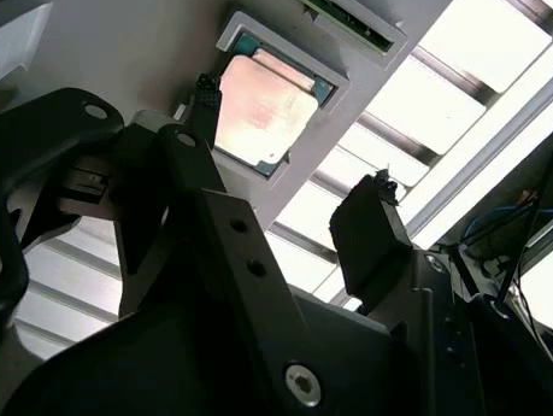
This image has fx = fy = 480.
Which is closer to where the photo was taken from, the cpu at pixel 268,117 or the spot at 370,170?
cpu at pixel 268,117
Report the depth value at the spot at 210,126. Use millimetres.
126
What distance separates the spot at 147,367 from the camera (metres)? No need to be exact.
0.06
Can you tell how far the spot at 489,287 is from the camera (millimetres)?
1380
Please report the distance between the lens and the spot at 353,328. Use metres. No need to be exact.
0.09
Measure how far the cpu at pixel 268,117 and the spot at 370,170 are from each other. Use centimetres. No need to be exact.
7
